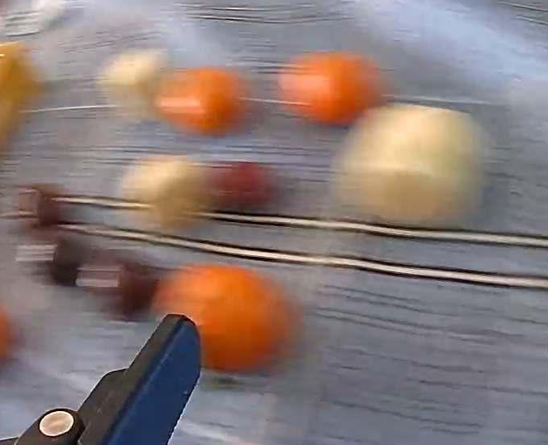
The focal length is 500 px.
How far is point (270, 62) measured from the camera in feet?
0.856

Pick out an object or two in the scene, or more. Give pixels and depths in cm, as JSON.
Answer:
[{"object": "big pale chunk", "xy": [413, 161], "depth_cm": 15.3}, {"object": "orange", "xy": [227, 315], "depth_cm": 15.7}]

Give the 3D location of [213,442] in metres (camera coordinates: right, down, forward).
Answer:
(-0.023, 0.074, 0.157)

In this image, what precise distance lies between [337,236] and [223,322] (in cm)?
5.7

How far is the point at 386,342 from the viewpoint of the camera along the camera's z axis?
0.156m

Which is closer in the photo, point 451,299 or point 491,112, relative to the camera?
point 451,299

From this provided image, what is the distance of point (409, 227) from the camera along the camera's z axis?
0.177m

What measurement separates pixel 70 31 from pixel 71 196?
0.706 ft

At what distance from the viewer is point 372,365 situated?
0.154m

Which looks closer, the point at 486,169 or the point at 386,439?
the point at 386,439

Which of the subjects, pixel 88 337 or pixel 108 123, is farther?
pixel 108 123

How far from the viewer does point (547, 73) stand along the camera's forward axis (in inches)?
6.85

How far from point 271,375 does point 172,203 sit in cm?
8.5

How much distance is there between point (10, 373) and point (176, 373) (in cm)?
15.2

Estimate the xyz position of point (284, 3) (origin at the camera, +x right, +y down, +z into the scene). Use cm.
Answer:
(0.3, -13.7, 29.3)

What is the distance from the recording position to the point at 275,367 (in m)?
0.165

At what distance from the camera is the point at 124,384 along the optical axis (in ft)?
0.293

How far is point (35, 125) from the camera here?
0.322 meters
